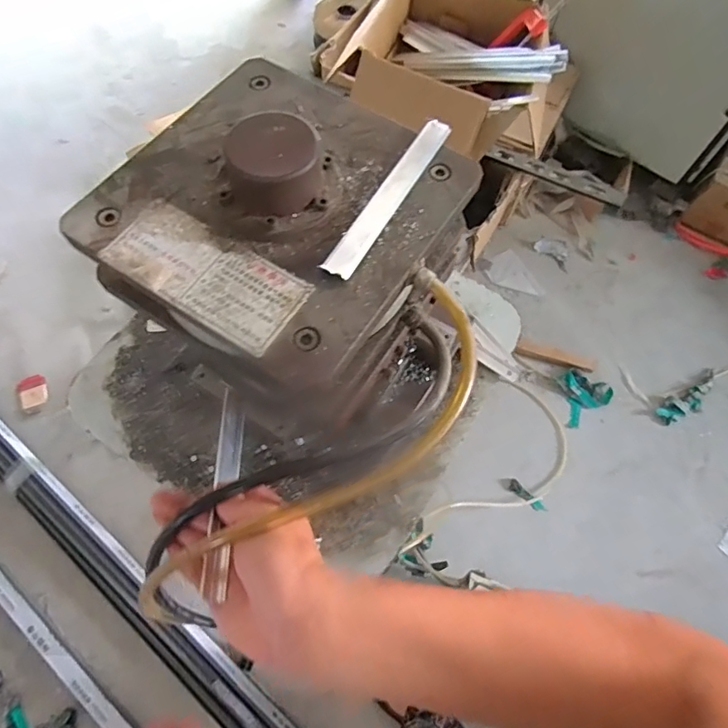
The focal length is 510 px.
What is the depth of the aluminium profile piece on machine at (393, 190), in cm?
36.3
